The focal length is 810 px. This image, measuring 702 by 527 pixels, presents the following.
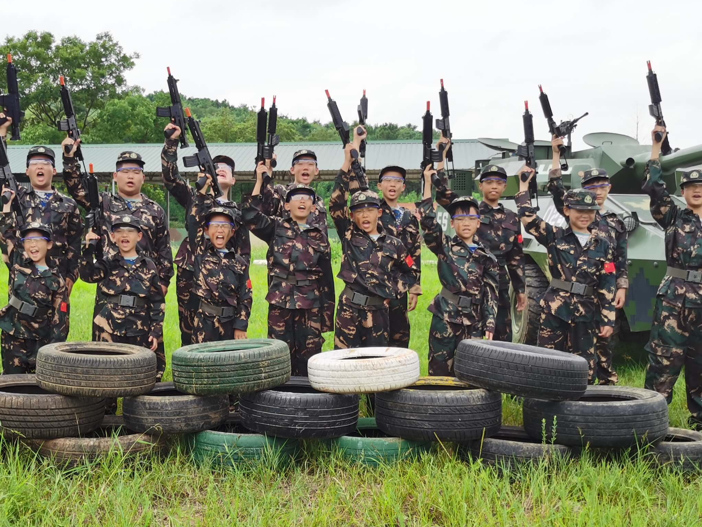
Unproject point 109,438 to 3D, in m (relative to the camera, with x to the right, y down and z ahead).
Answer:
(-1.24, 0.90, 4.06)

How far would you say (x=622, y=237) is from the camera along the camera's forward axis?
6.06 meters

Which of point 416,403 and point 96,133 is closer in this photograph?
point 416,403

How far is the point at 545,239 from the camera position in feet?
19.7

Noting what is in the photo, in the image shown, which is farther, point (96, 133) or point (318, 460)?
point (96, 133)

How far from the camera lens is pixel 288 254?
18.0ft

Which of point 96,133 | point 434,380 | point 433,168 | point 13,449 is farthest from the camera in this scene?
point 96,133

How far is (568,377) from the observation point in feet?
13.6

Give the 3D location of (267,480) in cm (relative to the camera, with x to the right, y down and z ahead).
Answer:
(-42, 109, 404)

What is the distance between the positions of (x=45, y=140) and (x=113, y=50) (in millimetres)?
6867

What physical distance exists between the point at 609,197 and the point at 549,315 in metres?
2.06

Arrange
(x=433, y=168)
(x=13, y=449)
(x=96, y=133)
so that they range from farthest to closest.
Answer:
(x=96, y=133) → (x=433, y=168) → (x=13, y=449)

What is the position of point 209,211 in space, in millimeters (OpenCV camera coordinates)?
(-946, -349, 5357)

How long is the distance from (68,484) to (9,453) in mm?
385

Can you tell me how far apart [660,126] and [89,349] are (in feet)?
13.6

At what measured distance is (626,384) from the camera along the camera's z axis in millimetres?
6648

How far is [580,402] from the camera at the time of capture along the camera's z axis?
429cm

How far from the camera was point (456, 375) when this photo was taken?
14.7 feet

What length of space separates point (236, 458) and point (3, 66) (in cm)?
2874

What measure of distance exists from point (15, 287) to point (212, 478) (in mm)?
2196

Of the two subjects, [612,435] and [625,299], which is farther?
[625,299]

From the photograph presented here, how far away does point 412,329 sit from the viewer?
8979 mm

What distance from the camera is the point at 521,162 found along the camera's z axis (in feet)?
29.3
